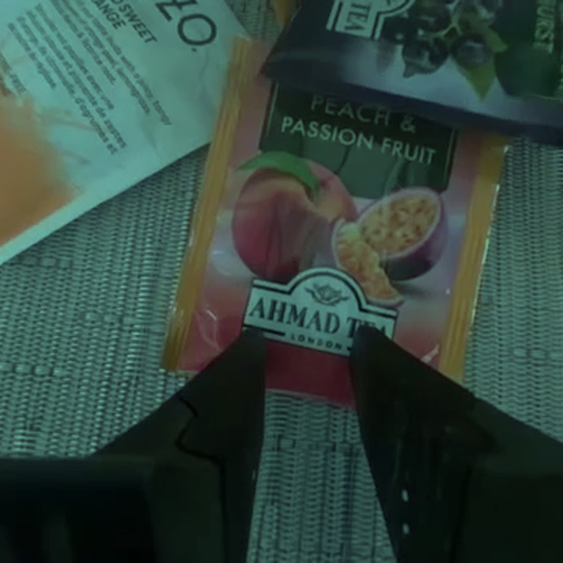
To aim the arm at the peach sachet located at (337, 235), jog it 0.4 cm to the right and 2.8 cm up.
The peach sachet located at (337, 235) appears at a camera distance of 10.3 cm.
